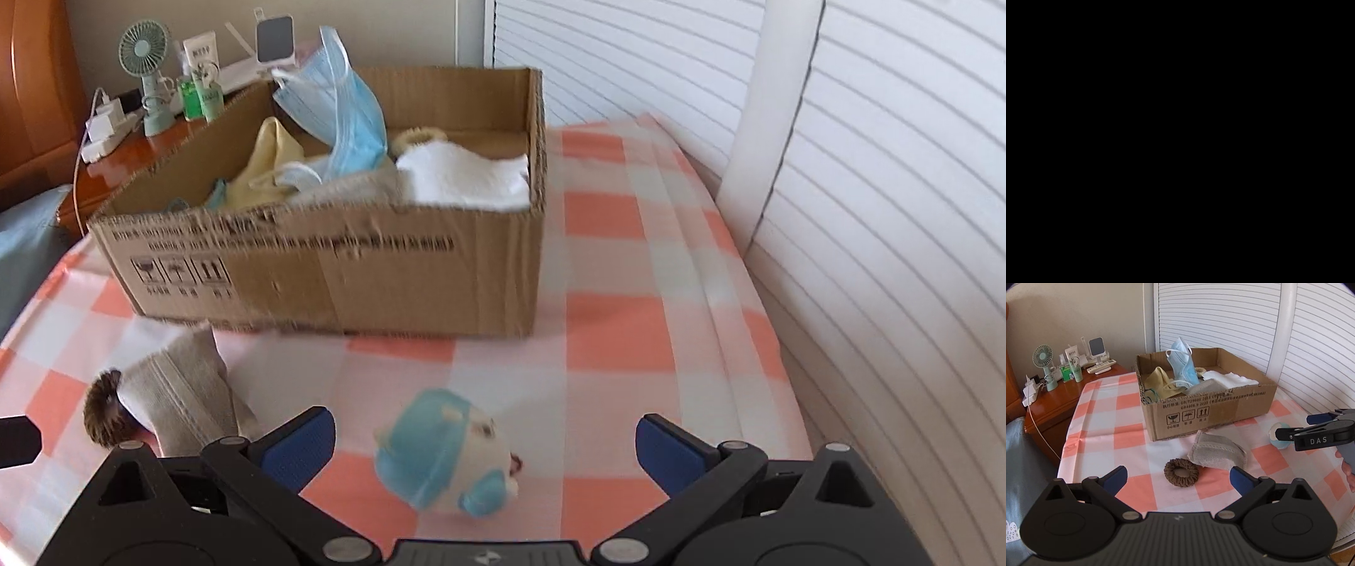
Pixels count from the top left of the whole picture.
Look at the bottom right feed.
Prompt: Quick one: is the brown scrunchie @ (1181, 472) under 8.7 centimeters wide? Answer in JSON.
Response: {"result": true}

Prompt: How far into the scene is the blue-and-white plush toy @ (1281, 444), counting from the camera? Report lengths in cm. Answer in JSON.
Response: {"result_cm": 23.4}

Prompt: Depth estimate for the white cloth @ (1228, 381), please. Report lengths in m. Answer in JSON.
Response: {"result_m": 0.345}

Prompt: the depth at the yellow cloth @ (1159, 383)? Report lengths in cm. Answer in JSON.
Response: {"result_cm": 33.3}

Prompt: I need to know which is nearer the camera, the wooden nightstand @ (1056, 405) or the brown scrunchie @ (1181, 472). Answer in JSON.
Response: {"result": "brown scrunchie"}

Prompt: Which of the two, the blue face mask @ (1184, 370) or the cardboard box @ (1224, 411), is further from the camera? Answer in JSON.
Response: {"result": "blue face mask"}

